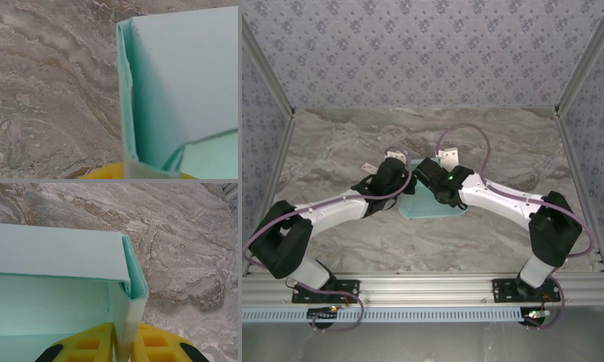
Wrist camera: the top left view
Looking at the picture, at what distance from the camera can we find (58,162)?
197 mm

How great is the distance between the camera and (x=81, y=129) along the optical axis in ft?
0.68

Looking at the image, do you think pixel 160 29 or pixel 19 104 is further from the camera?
pixel 19 104

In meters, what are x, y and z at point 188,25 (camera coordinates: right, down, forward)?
(0.020, -0.018, 0.081)

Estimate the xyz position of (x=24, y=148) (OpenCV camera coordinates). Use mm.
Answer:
(-60, 37, 194)

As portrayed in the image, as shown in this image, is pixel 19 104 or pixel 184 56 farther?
pixel 19 104

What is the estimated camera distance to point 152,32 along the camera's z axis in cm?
7.9

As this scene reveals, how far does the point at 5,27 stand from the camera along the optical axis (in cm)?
21.9

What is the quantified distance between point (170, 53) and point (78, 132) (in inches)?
5.76

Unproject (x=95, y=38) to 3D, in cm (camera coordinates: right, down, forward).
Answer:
(-1.8, -4.1, 23.6)

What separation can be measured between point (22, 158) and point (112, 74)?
0.09 m

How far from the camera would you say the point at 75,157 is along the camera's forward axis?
20.1 centimetres

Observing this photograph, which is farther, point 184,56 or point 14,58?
point 14,58

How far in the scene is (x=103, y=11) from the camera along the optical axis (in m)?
0.25

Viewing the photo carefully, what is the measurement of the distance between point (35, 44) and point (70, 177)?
98 mm

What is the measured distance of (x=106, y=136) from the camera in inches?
8.31

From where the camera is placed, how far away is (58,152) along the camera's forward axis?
19.9 cm

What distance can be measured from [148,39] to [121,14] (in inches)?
7.14

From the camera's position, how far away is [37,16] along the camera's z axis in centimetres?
22.9

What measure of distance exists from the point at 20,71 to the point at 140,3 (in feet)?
0.40
